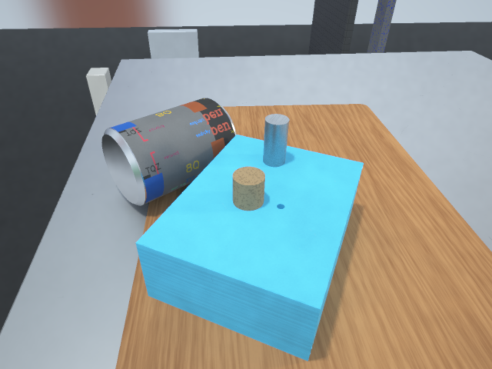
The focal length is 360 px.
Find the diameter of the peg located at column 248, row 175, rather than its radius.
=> About 22 millimetres.
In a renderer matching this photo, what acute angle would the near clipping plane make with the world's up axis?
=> About 37°.
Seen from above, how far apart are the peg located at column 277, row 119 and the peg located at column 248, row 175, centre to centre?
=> About 58 millimetres.
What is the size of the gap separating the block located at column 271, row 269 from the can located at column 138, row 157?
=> About 4 millimetres.
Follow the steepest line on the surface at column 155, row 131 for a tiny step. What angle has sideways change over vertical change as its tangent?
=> About 66°.
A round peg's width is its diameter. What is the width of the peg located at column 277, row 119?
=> About 19 millimetres.
